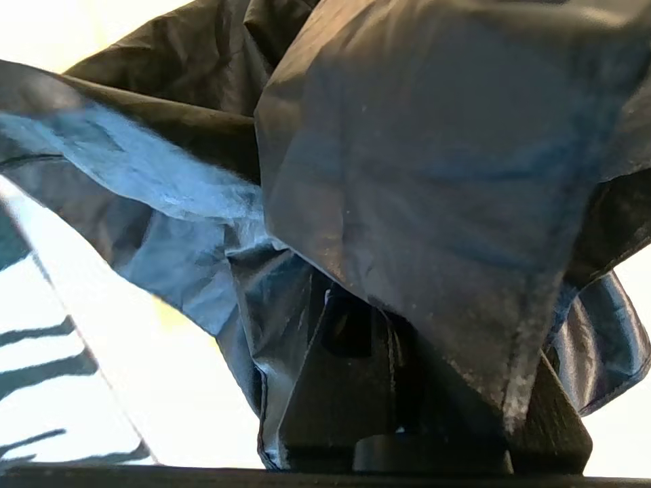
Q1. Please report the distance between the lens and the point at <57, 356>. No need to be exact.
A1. Around 63 centimeters.

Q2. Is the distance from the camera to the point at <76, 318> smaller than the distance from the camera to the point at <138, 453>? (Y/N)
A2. Y.

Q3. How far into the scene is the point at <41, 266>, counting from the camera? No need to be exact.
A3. Around 58 centimeters.

